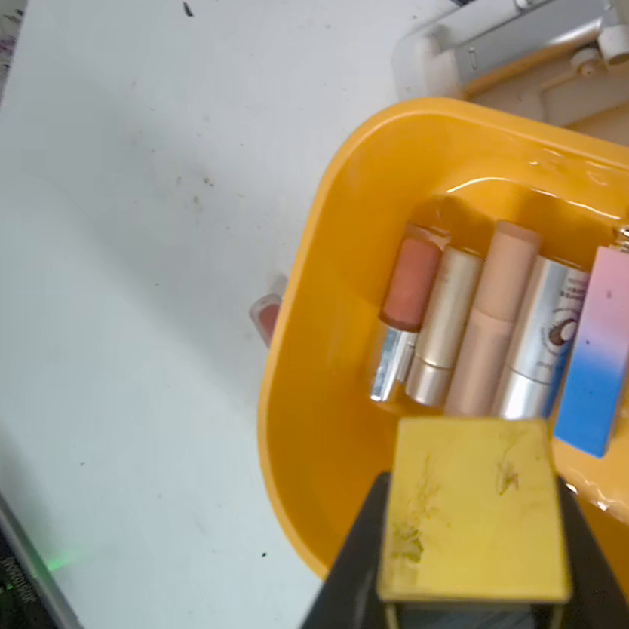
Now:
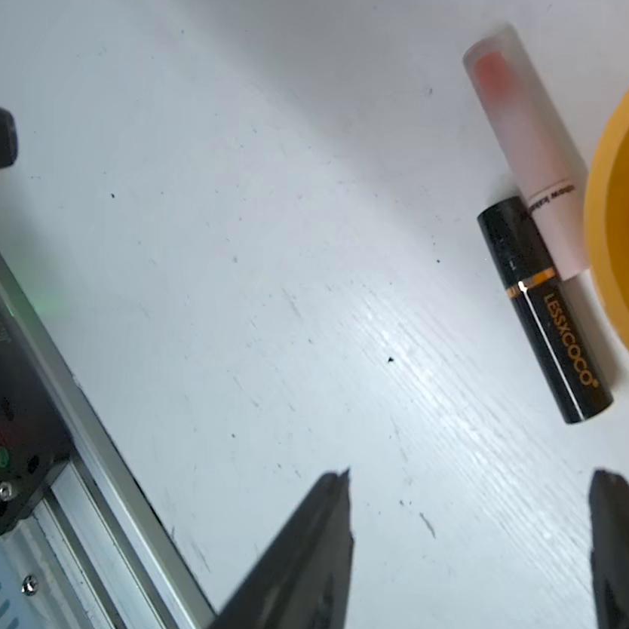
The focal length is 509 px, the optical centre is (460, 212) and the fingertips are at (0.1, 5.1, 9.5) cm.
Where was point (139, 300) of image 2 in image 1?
[111, 544]
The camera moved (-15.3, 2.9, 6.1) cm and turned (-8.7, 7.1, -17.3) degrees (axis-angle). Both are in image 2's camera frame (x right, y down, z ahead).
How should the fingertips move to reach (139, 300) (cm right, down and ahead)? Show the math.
Match in image 1: (111, 544)
Lens distortion: small
Corrected for the turn = (111, 544) rotated by (8.7, -7.1, 17.3) degrees = (-38, 345)
Disparity in x = -38 - 139 = -177 px
Pixels from centre = -38 - 460 = -498 px
Depth = (focal length * move right - pixels from centre * move ahead) / disparity = (509 * (-15.3) - (-498) * 6.1) / (-177) = (-7787.7 - (-3037.8)) / (-177) = -4749.9 / (-177) = 26.8 cm
Right of the camera ≈ -16.9 cm
Down from the camera ≈ 4.4 cm
Offset = (right, down, depth) - fingertips = (-16.9, 4.4, 26.8) - (0.1, 5.1, 9.5) = (-17.0, -0.7, 17.3) cm
Would closing now pinch that exact spot? no
